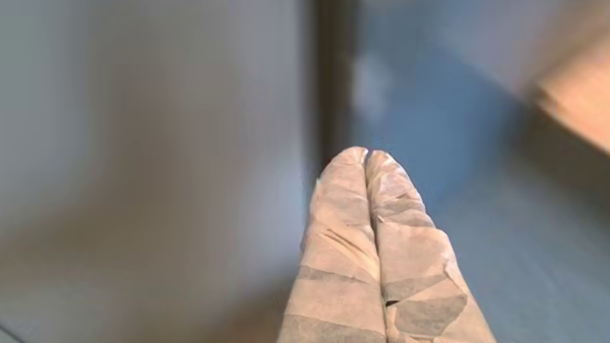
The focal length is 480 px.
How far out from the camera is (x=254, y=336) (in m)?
1.078

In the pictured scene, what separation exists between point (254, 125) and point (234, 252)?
10.23 inches

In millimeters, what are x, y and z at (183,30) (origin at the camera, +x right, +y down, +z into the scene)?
(-129, -148, 523)

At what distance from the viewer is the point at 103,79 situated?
496 millimetres

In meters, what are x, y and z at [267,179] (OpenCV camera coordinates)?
(-0.061, 0.013, 0.772)

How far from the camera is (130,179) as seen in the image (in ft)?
1.941

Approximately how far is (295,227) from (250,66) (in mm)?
384

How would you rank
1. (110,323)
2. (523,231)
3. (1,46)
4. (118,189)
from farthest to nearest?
(523,231) → (110,323) → (118,189) → (1,46)

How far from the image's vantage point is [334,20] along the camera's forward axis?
0.654 meters

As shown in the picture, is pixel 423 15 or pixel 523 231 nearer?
pixel 423 15

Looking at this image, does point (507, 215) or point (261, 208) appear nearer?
point (261, 208)

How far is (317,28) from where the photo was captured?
25.43 inches

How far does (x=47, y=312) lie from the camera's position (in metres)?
0.634

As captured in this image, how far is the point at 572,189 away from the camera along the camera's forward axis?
1341 millimetres

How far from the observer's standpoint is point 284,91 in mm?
678

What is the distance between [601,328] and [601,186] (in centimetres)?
39.5

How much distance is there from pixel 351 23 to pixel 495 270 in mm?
850

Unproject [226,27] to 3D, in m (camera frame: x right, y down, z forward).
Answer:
(-0.089, -0.162, 0.556)

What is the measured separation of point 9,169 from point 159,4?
0.221m

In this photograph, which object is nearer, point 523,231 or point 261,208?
point 261,208

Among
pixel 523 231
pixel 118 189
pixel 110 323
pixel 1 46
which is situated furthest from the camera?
pixel 523 231

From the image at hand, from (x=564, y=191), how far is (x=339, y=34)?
1009mm

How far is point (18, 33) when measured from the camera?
16.59 inches
